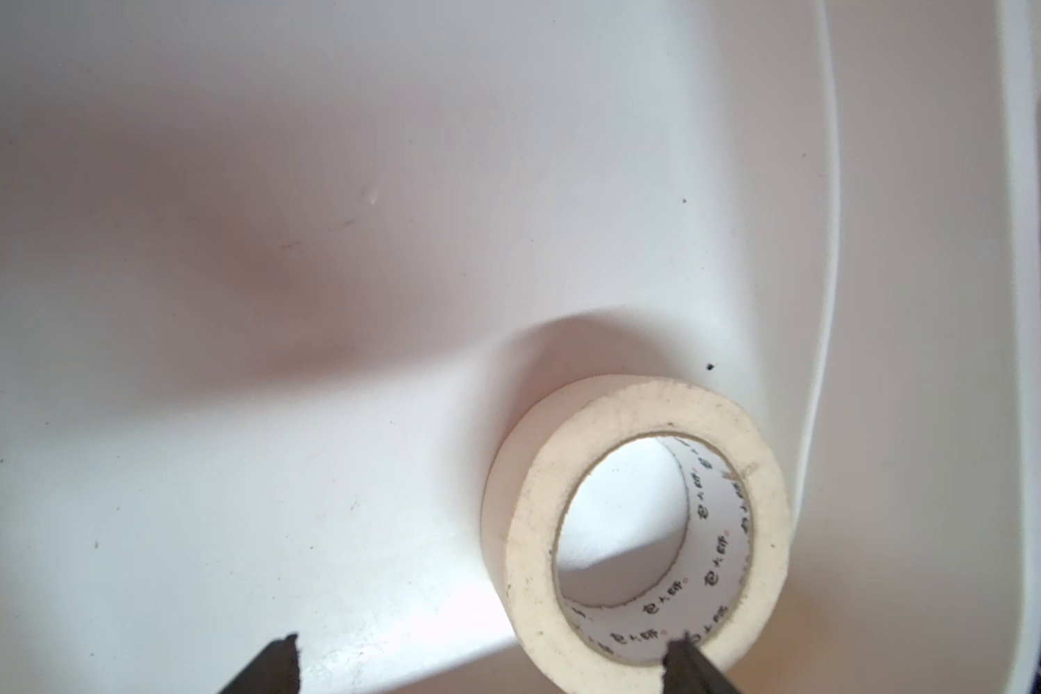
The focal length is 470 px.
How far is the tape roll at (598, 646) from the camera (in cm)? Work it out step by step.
Physical span ≈ 11.0 cm
Edge pixels: (505, 608), (772, 455)
Span in the image = √((772 - 505)² + (608 - 455)²) = 308 px
Depth = focal length × physical span / span in the image = 470 × 11.0 / 308 = 16.8 cm
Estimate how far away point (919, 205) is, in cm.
14.4
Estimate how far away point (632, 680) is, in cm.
16.7
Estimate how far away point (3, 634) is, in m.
0.144
